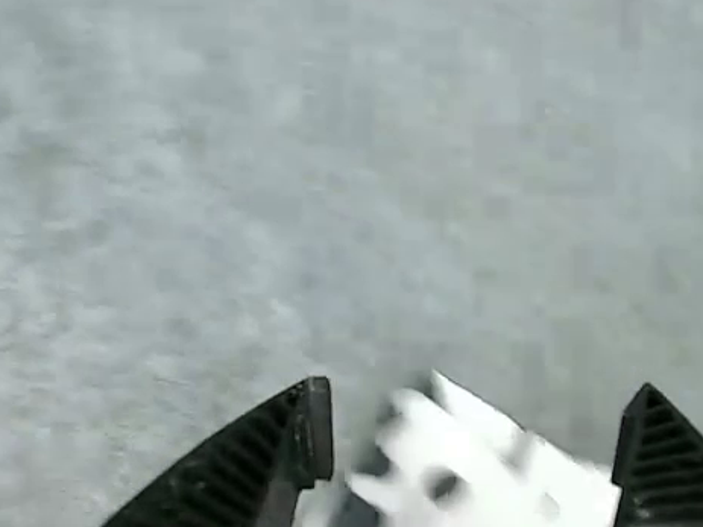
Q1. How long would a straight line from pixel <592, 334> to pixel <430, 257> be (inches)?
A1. Around 2.2 in.

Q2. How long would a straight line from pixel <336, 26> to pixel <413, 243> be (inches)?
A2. Around 2.5 in.

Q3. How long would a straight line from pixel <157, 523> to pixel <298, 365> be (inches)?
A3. Around 4.2 in.

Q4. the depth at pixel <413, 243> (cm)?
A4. Around 20.1 cm.

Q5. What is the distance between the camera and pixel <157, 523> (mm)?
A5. Around 91 mm.

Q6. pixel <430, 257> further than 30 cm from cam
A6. No.

